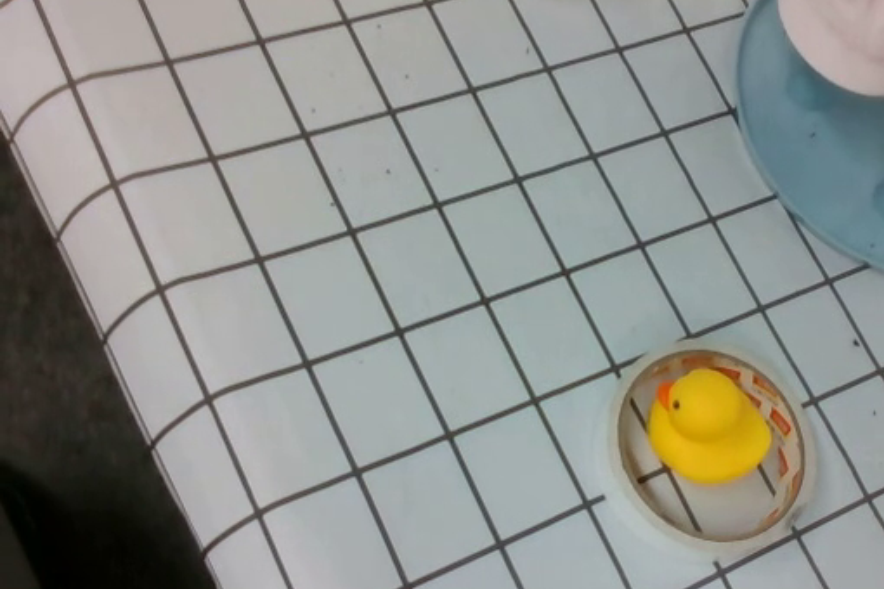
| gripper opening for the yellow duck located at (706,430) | 1.7 inches |
